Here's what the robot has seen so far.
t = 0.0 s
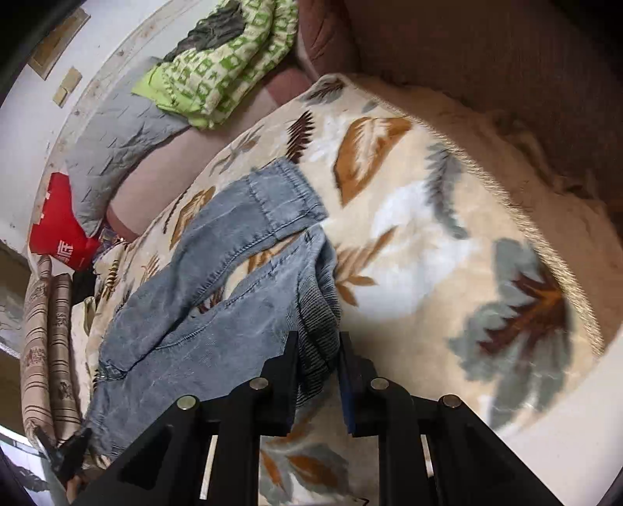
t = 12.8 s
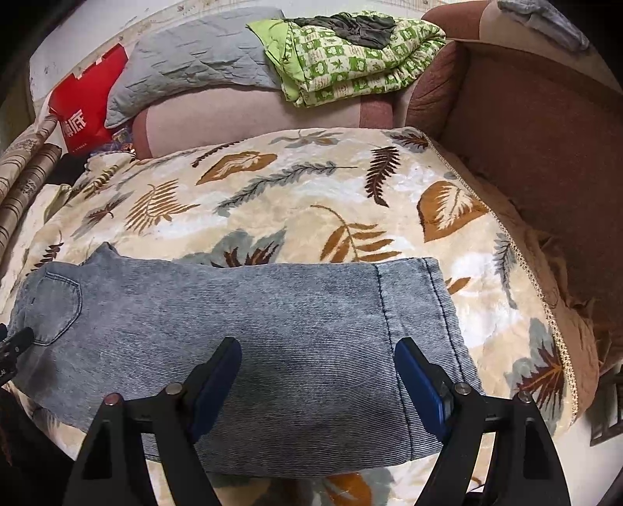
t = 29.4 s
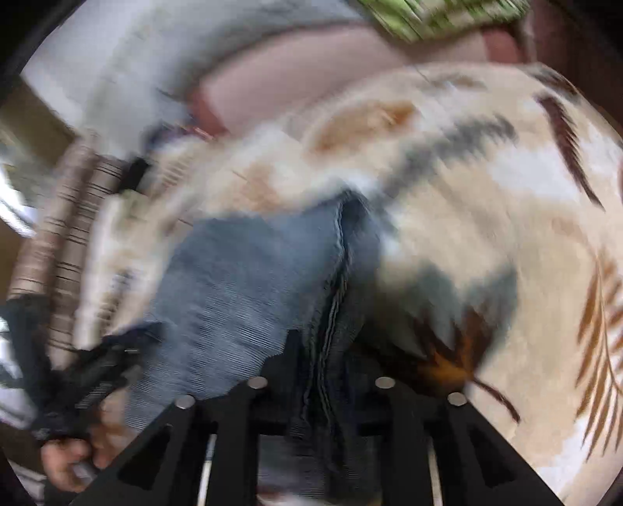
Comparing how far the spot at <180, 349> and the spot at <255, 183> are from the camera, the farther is the spot at <255, 183>.
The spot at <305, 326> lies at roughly 11.8 centimeters from the camera.
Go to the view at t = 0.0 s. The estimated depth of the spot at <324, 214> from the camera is 27.8 centimeters.
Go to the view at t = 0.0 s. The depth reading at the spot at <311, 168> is 33.3 centimeters.
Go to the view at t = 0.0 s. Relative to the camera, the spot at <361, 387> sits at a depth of 7.7 centimeters.
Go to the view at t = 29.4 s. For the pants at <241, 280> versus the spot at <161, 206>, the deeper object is the spot at <161, 206>.
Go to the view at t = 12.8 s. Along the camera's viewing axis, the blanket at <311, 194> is 28.4 centimeters out.
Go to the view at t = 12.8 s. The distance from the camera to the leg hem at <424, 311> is 18.4 centimeters.
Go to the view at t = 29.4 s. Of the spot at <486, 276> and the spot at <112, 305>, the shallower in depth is the spot at <486, 276>.
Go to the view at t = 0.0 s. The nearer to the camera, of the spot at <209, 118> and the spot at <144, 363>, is the spot at <144, 363>.
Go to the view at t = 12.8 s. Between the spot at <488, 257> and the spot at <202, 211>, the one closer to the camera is the spot at <488, 257>.
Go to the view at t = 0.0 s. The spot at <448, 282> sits 17.9 centimeters from the camera.
